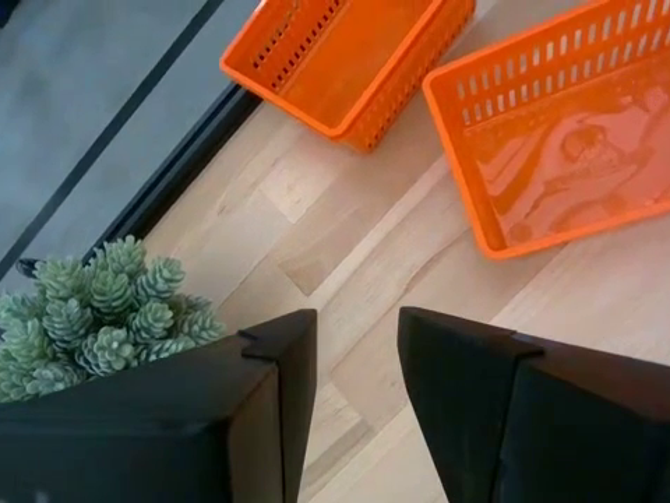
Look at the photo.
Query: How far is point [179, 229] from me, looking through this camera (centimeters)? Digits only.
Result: 35.1
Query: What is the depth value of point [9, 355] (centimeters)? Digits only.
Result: 22.0
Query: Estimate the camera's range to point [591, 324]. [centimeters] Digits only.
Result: 24.1
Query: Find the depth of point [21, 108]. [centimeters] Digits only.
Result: 168.2
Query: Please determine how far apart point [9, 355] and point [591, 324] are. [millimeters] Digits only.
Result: 301
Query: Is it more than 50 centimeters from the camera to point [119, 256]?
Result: nope
